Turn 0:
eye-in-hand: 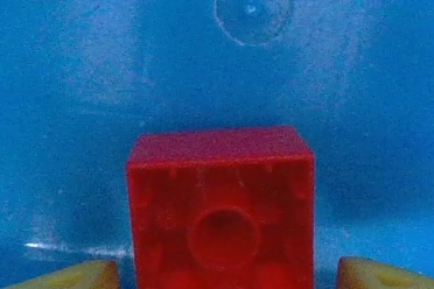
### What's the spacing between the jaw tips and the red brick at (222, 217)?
2.1cm.

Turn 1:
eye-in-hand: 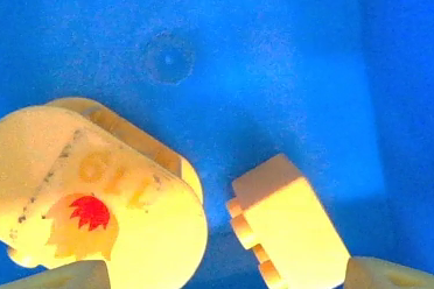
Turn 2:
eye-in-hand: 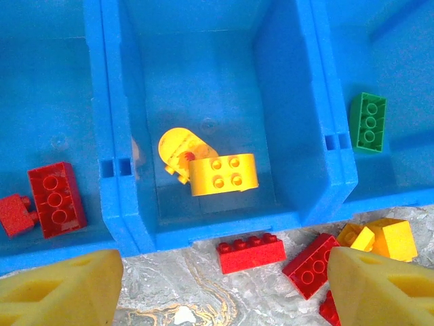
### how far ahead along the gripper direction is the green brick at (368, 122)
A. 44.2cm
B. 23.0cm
B. 23.0cm

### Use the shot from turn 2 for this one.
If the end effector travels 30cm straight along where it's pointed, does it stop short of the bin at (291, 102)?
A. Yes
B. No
B. No

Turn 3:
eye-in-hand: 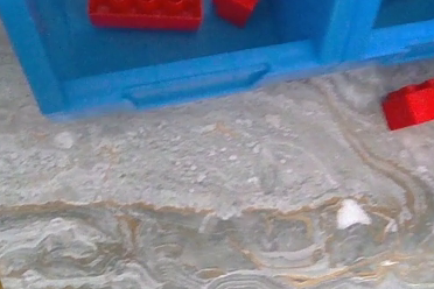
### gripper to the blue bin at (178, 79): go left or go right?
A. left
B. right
A. left

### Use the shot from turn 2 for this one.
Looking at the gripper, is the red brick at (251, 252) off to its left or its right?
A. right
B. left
A. right

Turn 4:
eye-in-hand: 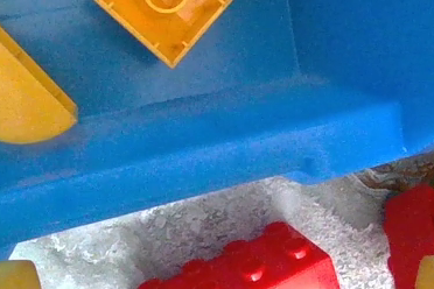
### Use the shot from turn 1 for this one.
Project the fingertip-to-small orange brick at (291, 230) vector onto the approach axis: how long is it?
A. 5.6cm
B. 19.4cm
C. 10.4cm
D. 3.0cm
D. 3.0cm

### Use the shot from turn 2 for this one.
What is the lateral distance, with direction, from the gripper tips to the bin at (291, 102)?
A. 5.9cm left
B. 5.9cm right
B. 5.9cm right

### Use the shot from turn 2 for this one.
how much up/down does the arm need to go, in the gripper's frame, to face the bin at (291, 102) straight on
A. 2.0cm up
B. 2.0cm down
A. 2.0cm up

